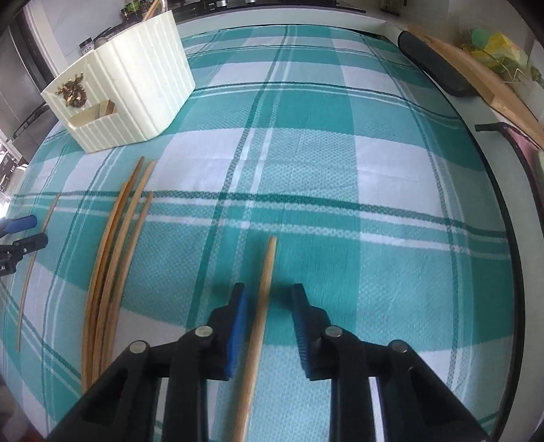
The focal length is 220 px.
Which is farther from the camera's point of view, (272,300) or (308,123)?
(308,123)

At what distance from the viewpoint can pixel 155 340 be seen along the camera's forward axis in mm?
113

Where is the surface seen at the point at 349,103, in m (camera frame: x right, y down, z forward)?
(0.084, -0.127, 0.204)

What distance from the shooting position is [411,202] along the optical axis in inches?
5.70

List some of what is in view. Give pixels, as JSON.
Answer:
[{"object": "wood board", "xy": [486, 80]}]

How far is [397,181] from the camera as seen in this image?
154 millimetres

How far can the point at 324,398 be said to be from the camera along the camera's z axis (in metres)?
0.09

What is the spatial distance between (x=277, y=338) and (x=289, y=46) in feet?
1.40

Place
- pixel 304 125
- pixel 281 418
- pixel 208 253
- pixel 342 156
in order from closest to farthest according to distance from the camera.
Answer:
pixel 281 418, pixel 208 253, pixel 342 156, pixel 304 125

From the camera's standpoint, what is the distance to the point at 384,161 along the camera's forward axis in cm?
16.4

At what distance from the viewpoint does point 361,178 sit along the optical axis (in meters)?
0.16

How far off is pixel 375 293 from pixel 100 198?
25.4 centimetres

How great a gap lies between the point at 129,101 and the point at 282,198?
17.3 centimetres

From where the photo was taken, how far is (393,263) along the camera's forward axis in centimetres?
12.6

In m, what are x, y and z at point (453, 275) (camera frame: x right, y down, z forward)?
(0.132, 0.037, 0.116)

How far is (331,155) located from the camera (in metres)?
0.17

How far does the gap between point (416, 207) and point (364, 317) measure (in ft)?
0.31

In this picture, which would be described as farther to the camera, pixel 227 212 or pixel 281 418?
pixel 227 212
